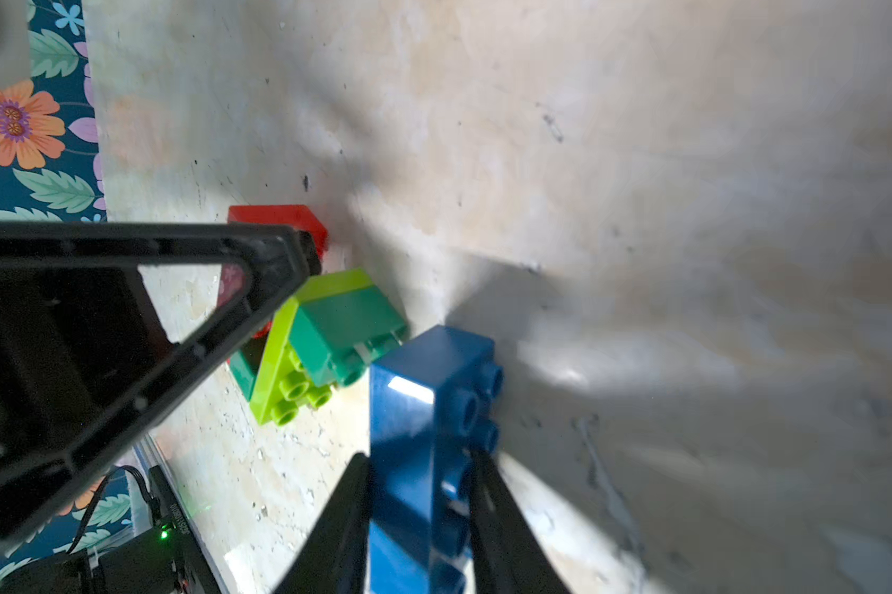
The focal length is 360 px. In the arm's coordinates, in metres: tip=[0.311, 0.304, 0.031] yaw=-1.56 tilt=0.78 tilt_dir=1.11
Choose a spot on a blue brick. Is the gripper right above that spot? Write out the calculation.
Blue brick: at (435, 383)
Where the gripper would land: (412, 470)
Offset right in the image ≈ 0.013 m
Offset up in the image ≈ 0.030 m
Image right, in the arm's axes = (cos(yaw), sin(yaw)) = (cos(-1.56), sin(-1.56)) = (0.011, -1.000)
Image up, in the arm's axes = (-sin(yaw), cos(yaw)) = (1.000, 0.011)
Move = offset right × image right + offset up × image up = 0.013 × (0.011, -1.000) + 0.030 × (1.000, 0.011) = (0.030, -0.013) m
Target = tip + move = (0.311, 0.304) + (0.030, -0.013) = (0.341, 0.291) m
Distance to move = √(0.030² + (-0.013)²) = 0.033 m
Lined up (within 0.02 m)? 0.033 ≥ 0.02, so no
